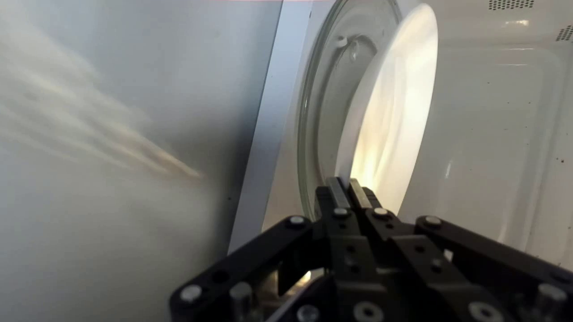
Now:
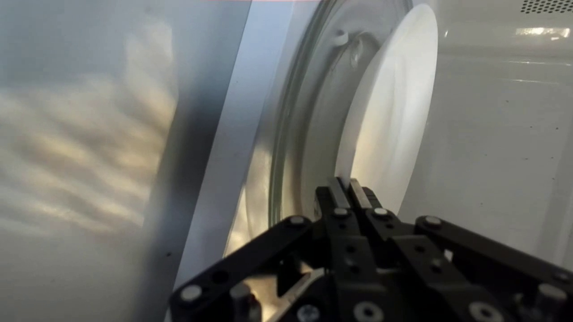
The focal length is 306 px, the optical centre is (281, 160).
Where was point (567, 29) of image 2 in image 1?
[525, 20]
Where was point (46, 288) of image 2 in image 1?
[166, 209]
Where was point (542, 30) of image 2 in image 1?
[509, 22]
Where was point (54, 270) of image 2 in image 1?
[170, 198]
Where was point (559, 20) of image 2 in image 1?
[520, 13]
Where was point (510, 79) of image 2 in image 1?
[489, 64]
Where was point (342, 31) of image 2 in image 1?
[342, 36]
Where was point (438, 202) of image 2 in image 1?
[435, 171]
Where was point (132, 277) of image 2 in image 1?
[208, 212]
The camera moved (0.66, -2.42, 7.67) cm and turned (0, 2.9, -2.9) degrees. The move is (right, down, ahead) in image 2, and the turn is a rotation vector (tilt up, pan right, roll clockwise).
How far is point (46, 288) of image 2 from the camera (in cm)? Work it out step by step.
In image 1: (166, 209)
Lens distortion: small
With the camera's turn undone = (166, 209) rotated by (0, -2.9, 2.9) degrees = (146, 204)
Parallax in x = 146 - 46 = 100 px
Pixels from centre = 146 - 281 = -135 px
Depth = (focal length · move right - pixels from centre · move ahead) / parallax = (306 · 0.66 - (-135) · 7.67) / 100 = (201.96 - (-1035.45)) / 100 = 1237.41 / 100 = 12.4 cm
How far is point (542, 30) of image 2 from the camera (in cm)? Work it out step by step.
In image 1: (509, 22)
Lens distortion: small
With the camera's turn undone = (509, 22) rotated by (0, -2.9, 2.9) degrees = (492, 38)
Parallax in x = 492 - 542 = -50 px
Pixels from centre = 492 - 281 = 211 px
Depth = (focal length · move right - pixels from centre · move ahead) / parallax = (306 · 0.66 - 211 · 7.67) / (-50) = (201.96 - 1618.37) / (-50) = -1416.41 / (-50) = 28.3 cm
